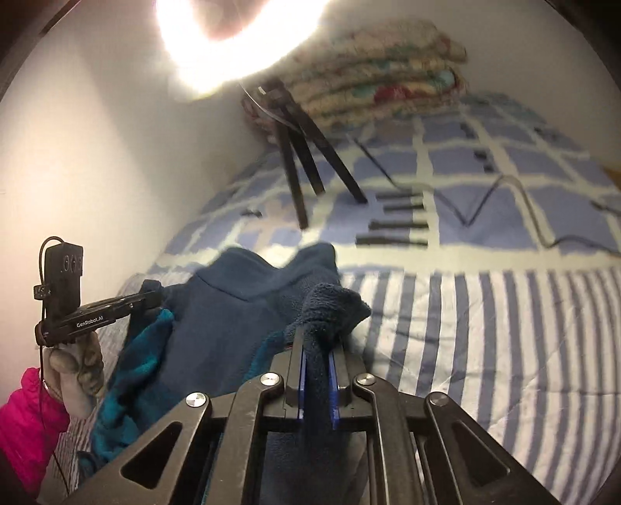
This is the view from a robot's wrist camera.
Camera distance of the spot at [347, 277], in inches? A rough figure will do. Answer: 9 inches
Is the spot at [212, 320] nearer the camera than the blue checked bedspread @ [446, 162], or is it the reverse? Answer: the spot at [212, 320]
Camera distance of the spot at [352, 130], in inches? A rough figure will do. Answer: 22 inches
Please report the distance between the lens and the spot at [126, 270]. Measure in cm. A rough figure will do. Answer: 45 centimetres
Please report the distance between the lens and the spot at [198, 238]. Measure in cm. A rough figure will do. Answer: 45 centimetres
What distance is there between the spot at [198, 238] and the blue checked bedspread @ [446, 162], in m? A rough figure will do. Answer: 0.48 metres
